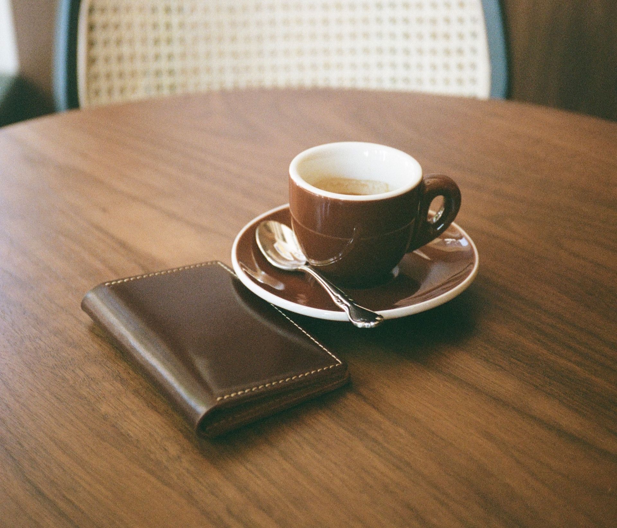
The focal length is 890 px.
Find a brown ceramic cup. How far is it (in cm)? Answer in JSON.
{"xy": [364, 217], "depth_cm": 41.0}
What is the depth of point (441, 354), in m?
0.409
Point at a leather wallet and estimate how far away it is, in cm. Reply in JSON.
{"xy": [213, 344], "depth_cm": 39.0}
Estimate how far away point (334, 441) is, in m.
0.367
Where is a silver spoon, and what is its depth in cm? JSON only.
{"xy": [297, 261], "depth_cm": 45.0}
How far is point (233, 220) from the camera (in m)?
0.519
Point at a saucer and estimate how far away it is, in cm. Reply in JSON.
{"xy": [387, 298], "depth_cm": 42.5}
